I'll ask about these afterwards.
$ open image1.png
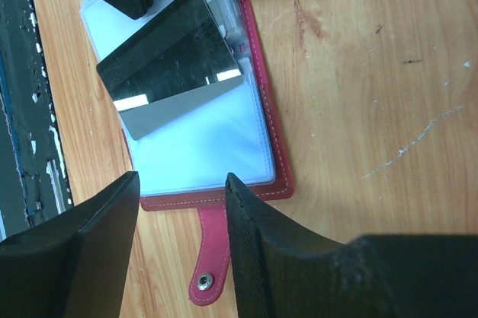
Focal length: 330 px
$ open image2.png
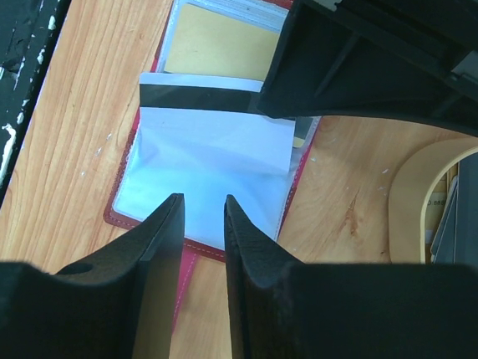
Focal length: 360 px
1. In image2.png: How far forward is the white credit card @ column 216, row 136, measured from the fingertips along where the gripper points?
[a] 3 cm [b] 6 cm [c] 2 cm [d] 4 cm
b
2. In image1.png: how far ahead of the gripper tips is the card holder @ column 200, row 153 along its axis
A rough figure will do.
3 cm
